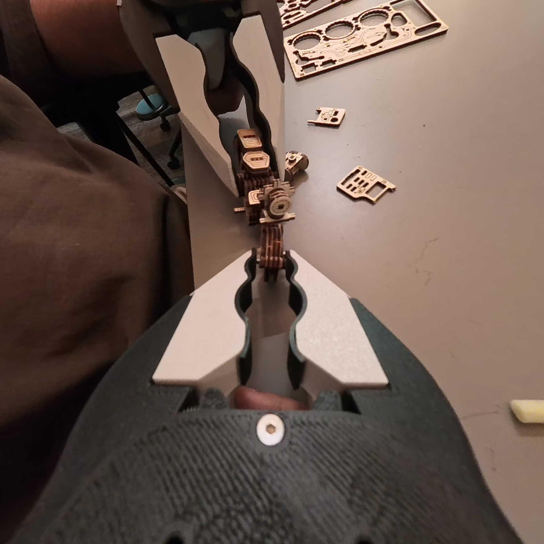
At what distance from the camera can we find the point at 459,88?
0.21m

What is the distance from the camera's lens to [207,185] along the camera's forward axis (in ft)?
0.74

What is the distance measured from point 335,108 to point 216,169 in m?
0.15

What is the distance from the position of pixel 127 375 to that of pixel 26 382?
0.14 meters

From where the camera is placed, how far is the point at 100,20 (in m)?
0.23

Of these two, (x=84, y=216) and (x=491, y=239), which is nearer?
(x=491, y=239)

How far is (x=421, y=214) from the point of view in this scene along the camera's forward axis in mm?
171

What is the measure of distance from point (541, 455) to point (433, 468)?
12.8 cm

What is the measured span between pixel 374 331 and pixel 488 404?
10.3 centimetres

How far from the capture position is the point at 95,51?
25.5cm

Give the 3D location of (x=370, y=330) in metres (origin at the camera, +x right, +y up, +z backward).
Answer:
(0.034, -0.020, -0.079)

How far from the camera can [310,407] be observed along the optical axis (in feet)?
0.45

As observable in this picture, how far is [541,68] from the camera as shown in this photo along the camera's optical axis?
0.659ft

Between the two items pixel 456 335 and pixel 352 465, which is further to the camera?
pixel 456 335

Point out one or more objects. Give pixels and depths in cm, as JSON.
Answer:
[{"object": "small wooden sub-assembly", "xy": [295, 163], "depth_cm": 19.3}, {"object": "model", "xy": [273, 203], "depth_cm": 13.3}]

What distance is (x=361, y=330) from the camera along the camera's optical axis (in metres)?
0.08

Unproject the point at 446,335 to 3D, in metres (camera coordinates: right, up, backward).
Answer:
(0.105, -0.038, -0.137)

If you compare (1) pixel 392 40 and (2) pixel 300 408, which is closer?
(2) pixel 300 408
